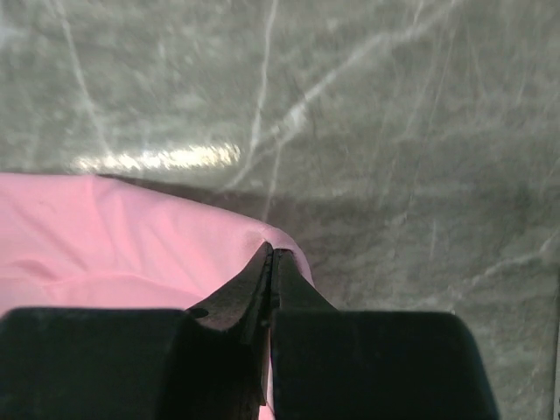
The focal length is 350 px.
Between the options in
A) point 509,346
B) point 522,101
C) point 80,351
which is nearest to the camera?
point 80,351

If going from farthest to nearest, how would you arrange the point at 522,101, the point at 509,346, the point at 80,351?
the point at 509,346, the point at 522,101, the point at 80,351

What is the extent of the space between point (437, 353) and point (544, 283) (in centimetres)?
28.1

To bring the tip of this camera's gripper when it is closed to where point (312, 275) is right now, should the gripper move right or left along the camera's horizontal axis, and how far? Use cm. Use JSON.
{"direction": "right", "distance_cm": 2.5}

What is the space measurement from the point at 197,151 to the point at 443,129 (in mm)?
175

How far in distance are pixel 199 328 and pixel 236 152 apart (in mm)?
216

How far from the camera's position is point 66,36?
245 mm

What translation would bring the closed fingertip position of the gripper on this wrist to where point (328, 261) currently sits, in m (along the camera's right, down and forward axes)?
(0.036, 0.021, 0.105)

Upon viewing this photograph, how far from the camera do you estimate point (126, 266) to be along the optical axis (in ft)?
0.88

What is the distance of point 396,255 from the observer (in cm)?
25.1

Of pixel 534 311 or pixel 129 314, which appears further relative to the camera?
pixel 534 311

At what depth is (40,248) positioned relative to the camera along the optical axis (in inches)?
10.57

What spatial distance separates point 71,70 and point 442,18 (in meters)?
0.26

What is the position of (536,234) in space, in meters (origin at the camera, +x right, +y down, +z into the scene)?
(0.179, 0.019, 0.244)

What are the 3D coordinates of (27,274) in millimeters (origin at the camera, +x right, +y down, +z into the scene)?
(-209, 53, 274)

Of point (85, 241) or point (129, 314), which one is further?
point (85, 241)

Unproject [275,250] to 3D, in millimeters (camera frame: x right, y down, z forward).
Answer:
(-4, 16, 132)

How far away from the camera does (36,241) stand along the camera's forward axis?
0.877ft

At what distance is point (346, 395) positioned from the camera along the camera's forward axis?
0.03 meters

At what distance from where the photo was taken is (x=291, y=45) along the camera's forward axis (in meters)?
0.24

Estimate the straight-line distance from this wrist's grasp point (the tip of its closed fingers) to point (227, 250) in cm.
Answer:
10.1

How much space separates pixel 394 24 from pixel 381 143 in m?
0.08

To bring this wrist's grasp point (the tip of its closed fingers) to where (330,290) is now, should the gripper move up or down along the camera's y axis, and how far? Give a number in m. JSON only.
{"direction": "down", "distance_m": 0.043}

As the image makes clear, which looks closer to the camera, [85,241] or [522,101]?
[522,101]

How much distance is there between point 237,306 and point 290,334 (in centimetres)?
5.0

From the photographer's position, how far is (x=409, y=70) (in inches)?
9.27

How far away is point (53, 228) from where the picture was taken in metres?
0.27
